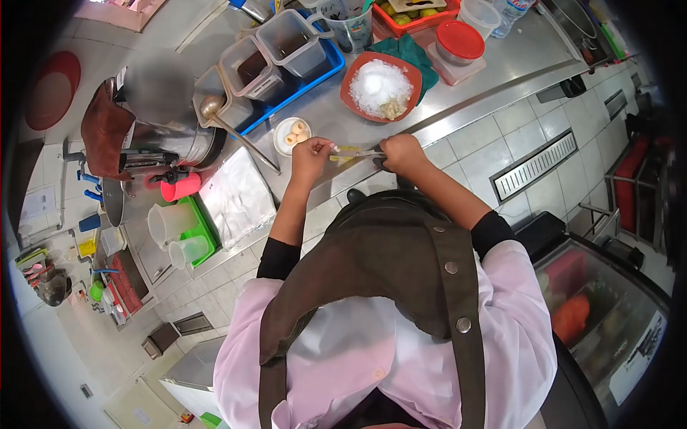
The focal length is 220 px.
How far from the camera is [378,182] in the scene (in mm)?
1347

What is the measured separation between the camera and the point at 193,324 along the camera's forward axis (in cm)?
206.2

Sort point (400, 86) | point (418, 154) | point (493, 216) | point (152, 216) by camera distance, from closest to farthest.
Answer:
point (493, 216) → point (418, 154) → point (400, 86) → point (152, 216)

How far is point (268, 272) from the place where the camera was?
39.4cm

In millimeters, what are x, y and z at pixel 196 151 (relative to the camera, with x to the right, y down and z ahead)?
(-412, -180, 489)

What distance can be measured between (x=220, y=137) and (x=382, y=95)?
1.608 feet

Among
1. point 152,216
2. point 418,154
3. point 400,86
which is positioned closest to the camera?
point 418,154

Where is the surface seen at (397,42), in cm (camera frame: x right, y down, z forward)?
(13.1, -44.3, 42.2)

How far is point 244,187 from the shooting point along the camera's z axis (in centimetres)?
58.4

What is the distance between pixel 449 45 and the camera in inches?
12.52

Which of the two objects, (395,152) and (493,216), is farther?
(395,152)

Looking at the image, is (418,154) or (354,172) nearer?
(418,154)

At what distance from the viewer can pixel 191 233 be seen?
26.39 inches

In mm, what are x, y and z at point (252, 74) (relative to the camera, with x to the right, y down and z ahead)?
(-221, -336, 410)

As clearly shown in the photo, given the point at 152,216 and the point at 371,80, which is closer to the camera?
the point at 371,80

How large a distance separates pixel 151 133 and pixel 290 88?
41.1 centimetres

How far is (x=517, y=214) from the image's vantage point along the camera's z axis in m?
1.160

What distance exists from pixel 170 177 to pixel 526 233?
2.058m

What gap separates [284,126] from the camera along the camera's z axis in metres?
0.529

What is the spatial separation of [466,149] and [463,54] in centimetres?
100.7

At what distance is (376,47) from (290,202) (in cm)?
45.1

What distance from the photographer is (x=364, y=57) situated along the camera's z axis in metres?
0.418

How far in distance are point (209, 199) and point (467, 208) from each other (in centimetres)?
69.2
